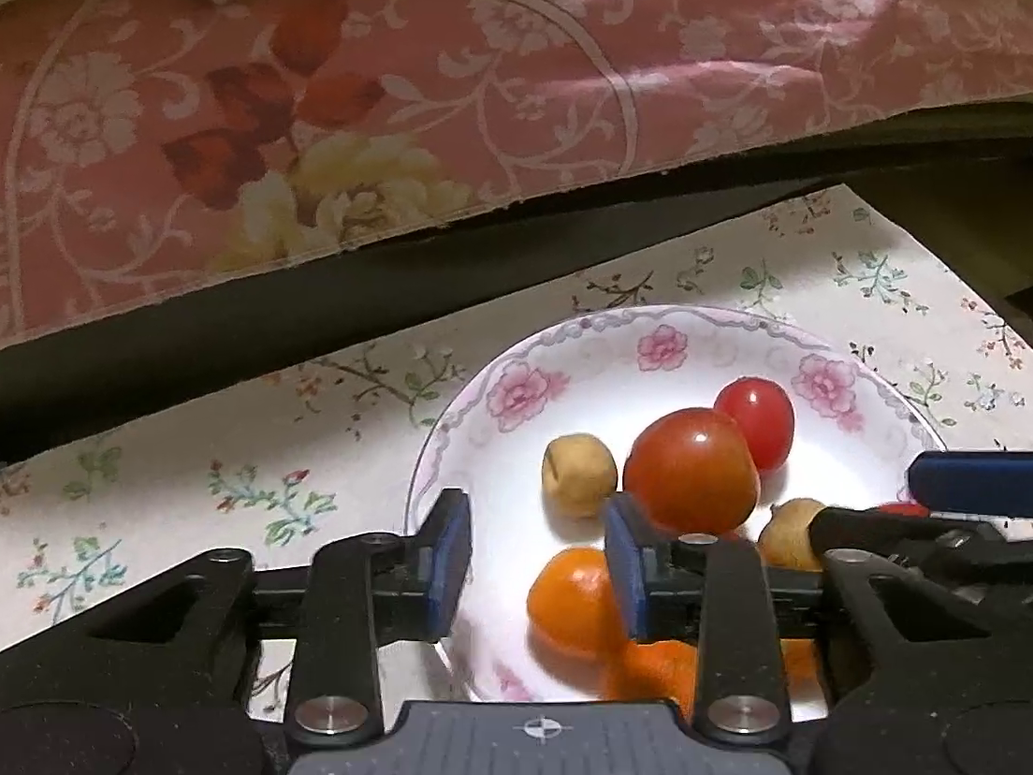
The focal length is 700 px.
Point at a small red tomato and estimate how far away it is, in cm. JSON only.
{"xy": [754, 420], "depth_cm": 22.6}
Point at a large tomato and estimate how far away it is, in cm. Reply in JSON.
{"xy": [689, 467], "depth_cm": 19.8}
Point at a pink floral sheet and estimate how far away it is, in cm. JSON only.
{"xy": [449, 88], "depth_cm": 23.9}
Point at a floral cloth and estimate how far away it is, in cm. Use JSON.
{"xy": [122, 509], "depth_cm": 21.9}
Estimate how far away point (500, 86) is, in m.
0.246
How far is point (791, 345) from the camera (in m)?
0.255
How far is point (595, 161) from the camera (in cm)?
27.0
